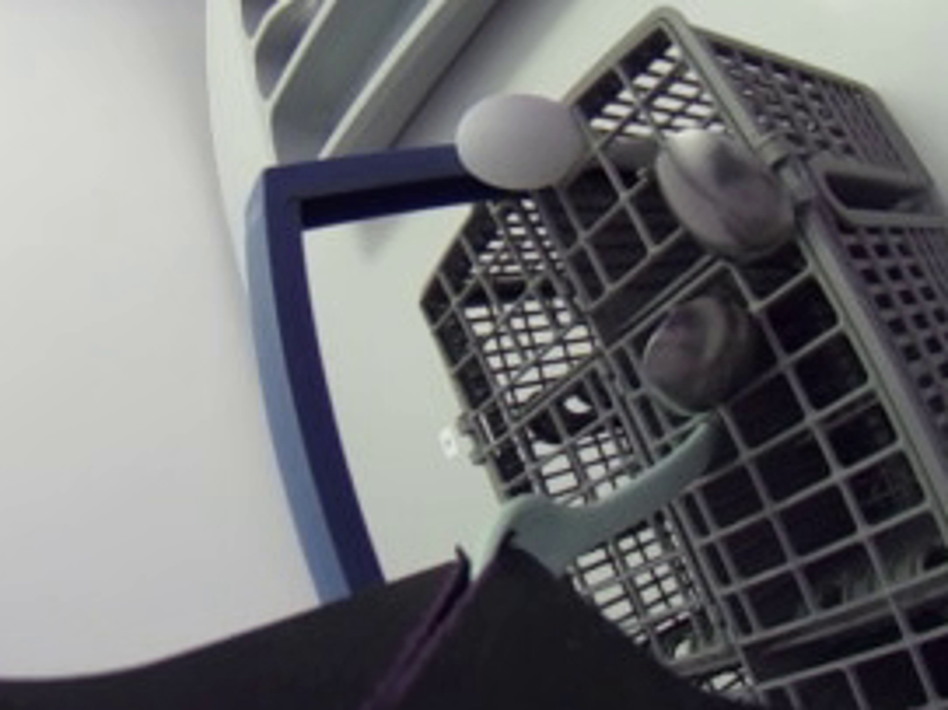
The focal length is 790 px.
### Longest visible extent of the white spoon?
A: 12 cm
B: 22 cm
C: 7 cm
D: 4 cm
D: 4 cm

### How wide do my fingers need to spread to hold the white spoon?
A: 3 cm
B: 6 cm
A: 3 cm

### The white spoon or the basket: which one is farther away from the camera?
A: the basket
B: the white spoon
B: the white spoon

